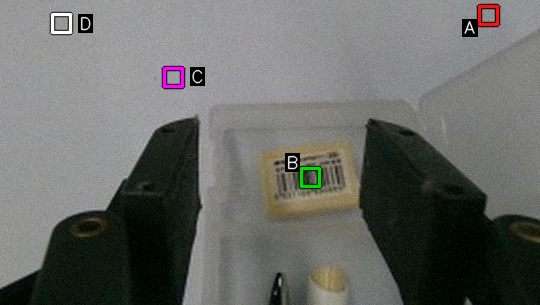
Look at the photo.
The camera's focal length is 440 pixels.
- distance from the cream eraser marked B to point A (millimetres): 109
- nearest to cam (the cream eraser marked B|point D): cream eraser marked B
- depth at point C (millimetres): 180
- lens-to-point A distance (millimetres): 186
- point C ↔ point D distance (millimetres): 62
